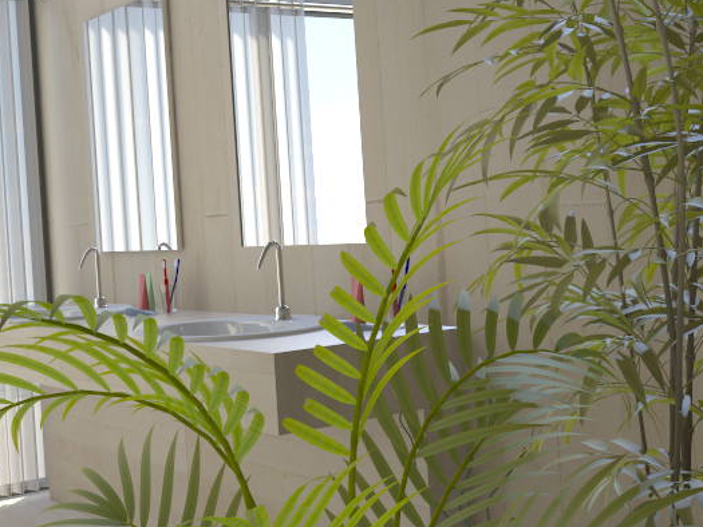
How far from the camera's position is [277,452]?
3302 mm

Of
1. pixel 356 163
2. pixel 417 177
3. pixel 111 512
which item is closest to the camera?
pixel 417 177

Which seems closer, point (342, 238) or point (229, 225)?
point (342, 238)

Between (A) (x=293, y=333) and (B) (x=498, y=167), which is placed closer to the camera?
(B) (x=498, y=167)

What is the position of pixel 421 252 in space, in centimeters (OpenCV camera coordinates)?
(17, -3, 294)

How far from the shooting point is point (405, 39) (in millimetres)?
2927

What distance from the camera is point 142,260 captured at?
13.8 feet

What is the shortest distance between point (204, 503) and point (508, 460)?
4.18 feet

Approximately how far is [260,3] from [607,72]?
54.1 inches

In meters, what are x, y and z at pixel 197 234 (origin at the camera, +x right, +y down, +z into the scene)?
(-0.50, -0.09, 3.87)

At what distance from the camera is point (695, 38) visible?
59.5 inches

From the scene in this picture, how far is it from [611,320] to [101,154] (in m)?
3.05

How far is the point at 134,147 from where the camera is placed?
4156 millimetres

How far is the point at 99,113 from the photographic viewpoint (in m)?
4.37

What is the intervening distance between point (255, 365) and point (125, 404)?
1.64 m

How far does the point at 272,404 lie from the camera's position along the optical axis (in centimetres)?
254

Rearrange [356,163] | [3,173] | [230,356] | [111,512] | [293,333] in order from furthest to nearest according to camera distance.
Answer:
[3,173]
[356,163]
[293,333]
[230,356]
[111,512]

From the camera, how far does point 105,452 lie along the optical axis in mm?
4271

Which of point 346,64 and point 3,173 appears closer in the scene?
point 346,64

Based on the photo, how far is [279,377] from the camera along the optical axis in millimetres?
2531

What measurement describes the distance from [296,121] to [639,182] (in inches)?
49.4

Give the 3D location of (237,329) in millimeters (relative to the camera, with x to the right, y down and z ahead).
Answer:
(-316, 183, 3289)

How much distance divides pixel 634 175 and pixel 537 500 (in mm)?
780
